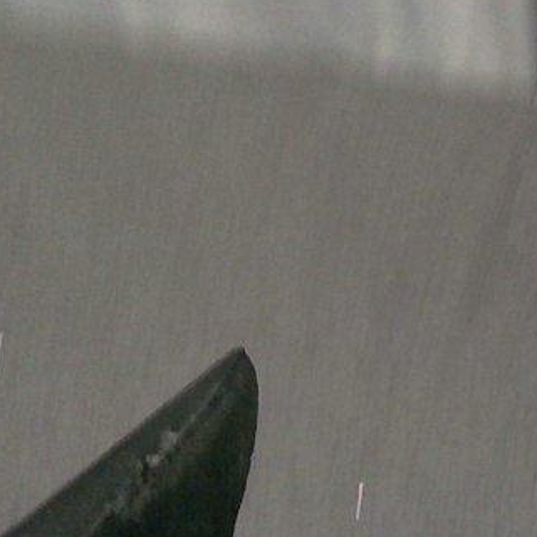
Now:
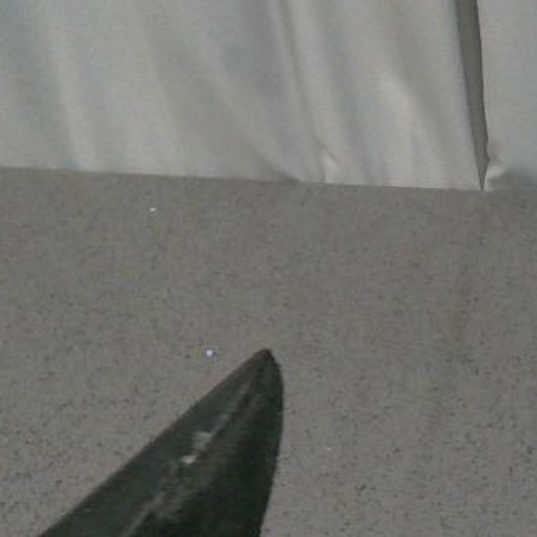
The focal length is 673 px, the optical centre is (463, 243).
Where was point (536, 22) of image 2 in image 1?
out of view
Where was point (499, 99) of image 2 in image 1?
out of view
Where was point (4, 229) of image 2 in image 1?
[55, 86]
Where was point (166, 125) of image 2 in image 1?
out of view
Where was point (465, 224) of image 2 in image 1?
[518, 121]
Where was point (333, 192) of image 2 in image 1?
[384, 77]
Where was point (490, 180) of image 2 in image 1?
out of view
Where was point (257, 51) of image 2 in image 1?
out of view
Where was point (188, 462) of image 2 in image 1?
on the gripper
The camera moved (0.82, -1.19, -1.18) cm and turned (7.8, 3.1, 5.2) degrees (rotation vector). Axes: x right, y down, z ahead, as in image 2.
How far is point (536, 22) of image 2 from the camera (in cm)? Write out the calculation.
Same point in image 1: out of view, so can't triangulate
Estimated depth ≈ 56.8 cm
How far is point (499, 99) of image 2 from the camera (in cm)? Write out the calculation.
Same point in image 1: out of view, so can't triangulate
Estimated depth ≈ 60.1 cm
